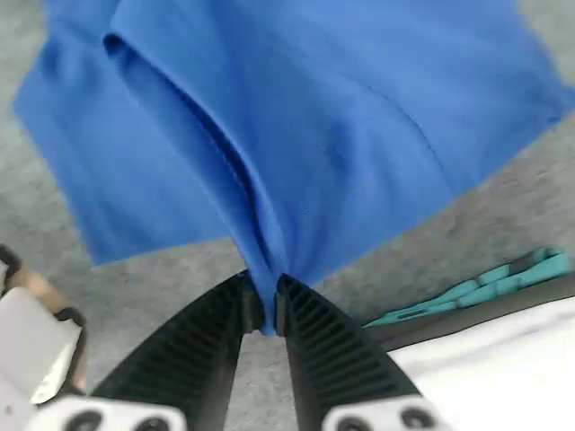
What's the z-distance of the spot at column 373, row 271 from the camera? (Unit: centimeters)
about 25.0 cm
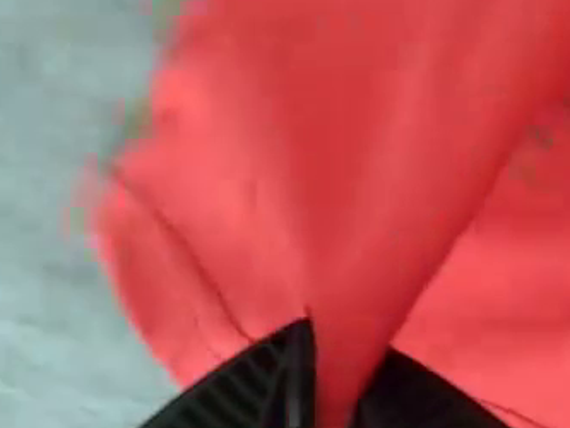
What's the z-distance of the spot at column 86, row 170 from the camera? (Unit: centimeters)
about 23.3 cm
